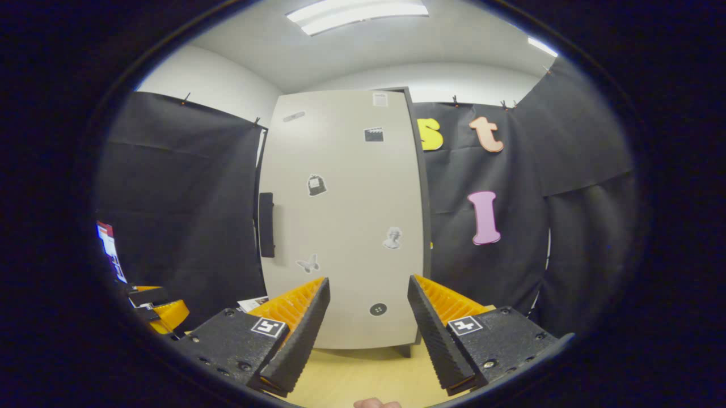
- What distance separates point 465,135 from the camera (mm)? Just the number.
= 890
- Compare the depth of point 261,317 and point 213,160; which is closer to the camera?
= point 261,317
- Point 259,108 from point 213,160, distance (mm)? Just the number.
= 1032
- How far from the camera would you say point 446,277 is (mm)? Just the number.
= 830
